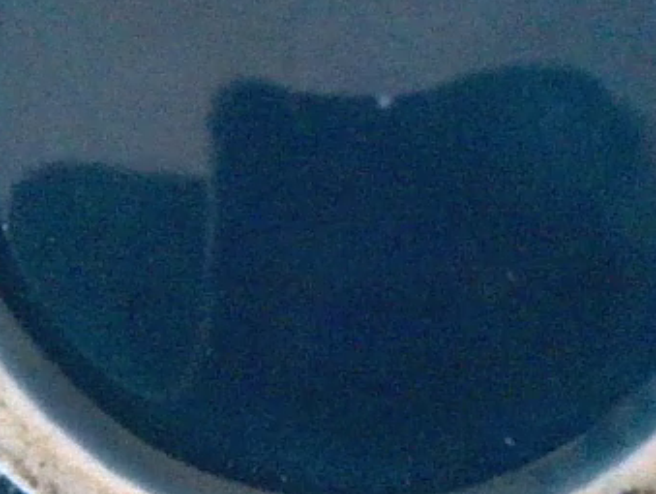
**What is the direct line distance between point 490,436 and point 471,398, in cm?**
0.4cm

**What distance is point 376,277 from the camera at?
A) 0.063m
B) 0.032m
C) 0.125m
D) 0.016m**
A) 0.063m

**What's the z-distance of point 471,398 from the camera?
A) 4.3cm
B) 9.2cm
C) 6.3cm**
C) 6.3cm

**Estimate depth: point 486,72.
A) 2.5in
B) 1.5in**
A) 2.5in

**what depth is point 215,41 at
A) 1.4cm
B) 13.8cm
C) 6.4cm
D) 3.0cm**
C) 6.4cm

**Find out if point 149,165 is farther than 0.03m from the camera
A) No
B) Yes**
B) Yes

